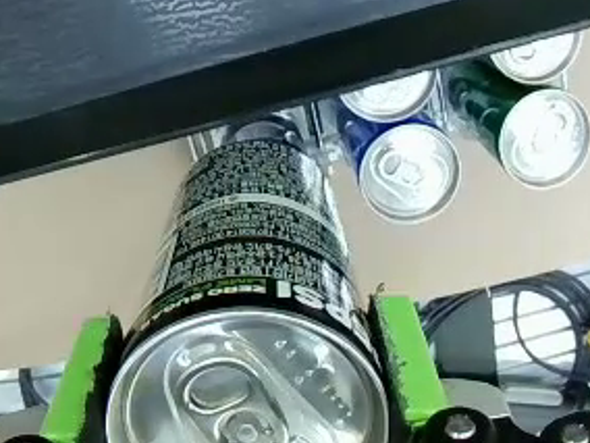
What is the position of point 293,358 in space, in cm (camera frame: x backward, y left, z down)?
(-13.2, 0.0, 2.4)

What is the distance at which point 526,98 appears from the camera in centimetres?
36.4

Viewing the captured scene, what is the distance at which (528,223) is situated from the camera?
54.8 centimetres

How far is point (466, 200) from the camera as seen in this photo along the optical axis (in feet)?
1.76

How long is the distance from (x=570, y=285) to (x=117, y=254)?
46.1cm

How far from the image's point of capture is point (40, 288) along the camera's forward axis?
547mm

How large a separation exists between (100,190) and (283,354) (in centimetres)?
41.4

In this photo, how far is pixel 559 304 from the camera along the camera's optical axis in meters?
0.75

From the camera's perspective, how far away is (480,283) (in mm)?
564

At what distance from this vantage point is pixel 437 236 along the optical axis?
54.7 centimetres

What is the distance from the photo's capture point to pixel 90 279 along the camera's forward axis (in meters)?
0.55

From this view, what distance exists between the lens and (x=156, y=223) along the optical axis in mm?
532

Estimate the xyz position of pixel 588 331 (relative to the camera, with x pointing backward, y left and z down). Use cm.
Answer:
(-72.7, -30.2, 11.5)

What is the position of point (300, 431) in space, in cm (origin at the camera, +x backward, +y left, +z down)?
(-13.4, -0.2, 3.8)
